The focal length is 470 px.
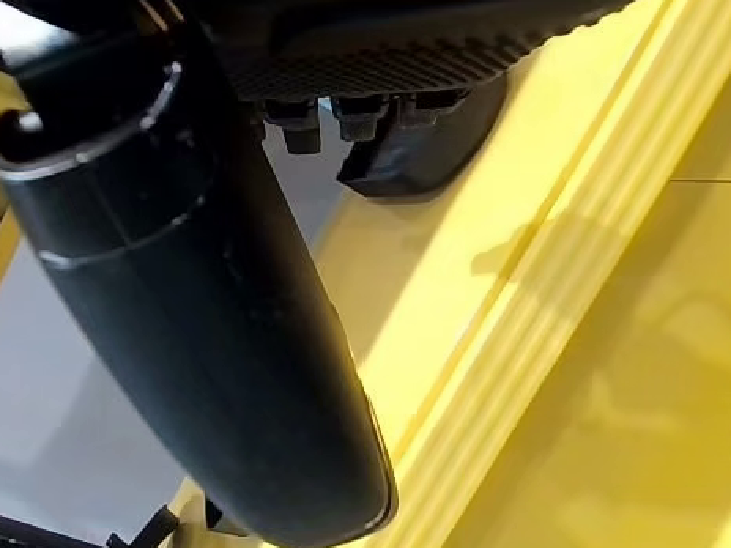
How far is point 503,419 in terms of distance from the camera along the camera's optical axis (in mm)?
253

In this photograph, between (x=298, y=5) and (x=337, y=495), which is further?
(x=337, y=495)

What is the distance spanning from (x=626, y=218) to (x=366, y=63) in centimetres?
22.2

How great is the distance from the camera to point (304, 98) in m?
0.08

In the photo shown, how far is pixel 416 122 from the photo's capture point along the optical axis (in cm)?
12.2

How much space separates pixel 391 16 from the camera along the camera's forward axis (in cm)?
5.0

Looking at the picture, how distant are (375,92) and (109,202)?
0.05 meters

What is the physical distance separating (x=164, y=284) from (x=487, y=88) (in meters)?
0.34

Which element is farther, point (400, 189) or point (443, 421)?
point (400, 189)

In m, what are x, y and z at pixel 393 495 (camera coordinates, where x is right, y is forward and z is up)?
(0.005, 0.097, -0.044)

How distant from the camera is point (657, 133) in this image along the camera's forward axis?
24.3 cm

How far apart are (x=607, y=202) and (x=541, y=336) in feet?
0.24

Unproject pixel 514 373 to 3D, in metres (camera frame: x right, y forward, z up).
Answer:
(0.074, 0.251, -0.050)

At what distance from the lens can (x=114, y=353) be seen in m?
0.06

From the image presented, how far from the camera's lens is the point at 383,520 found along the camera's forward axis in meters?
0.10

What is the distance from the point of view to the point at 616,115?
24.0 cm

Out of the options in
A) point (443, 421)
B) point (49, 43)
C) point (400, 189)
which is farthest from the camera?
point (400, 189)

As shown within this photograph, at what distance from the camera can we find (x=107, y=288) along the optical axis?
0.05 metres

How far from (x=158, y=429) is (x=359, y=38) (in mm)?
59

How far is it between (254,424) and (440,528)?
224 millimetres

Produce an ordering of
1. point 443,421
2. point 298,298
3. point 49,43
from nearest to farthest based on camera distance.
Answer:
point 49,43 < point 298,298 < point 443,421

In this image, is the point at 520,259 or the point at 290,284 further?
the point at 520,259

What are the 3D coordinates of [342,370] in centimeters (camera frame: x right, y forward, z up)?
(-0.4, 7.3, -1.5)
